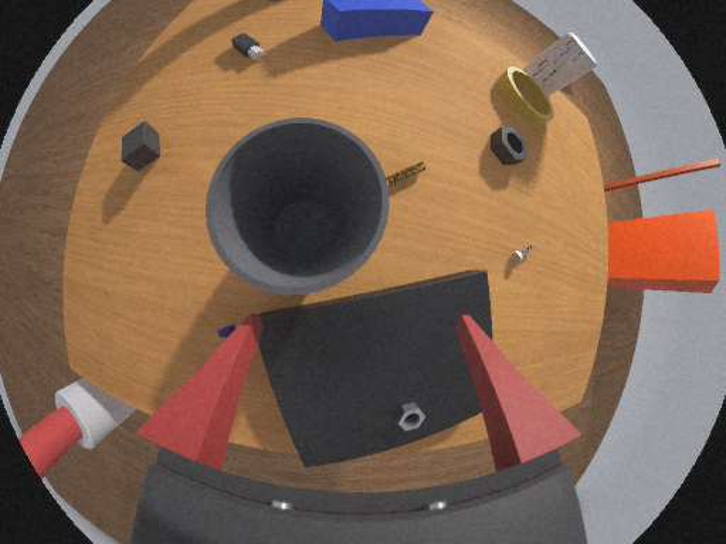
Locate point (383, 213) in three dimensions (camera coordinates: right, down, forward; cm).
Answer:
(0.8, -2.3, 9.3)

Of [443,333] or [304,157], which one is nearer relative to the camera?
[304,157]

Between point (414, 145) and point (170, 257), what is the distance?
229mm

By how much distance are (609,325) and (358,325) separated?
272.0 centimetres

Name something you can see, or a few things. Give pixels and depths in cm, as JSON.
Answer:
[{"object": "box", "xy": [373, 364], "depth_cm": 15.7}, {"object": "cup", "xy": [297, 206], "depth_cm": 16.6}, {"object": "nut", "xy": [411, 420], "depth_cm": 16.0}, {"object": "plug", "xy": [247, 46], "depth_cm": 14.1}, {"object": "bolt", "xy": [406, 173], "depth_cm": 17.7}, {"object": "block", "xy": [141, 146], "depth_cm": 11.5}]

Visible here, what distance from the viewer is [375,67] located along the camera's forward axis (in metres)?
0.181

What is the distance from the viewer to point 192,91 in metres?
0.145

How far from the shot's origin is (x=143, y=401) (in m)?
0.139

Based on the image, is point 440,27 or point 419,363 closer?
point 419,363

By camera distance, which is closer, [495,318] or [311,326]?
[311,326]

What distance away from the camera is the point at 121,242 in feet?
0.448

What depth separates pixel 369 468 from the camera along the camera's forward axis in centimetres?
92.0

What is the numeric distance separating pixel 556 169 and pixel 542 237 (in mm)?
119

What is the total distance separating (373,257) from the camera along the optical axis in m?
0.182

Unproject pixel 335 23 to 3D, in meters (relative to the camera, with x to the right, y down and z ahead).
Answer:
(-0.029, -0.257, 0.148)

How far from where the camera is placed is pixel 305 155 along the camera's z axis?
0.111 meters

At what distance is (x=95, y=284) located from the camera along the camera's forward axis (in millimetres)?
128

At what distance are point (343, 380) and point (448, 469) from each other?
4.927ft
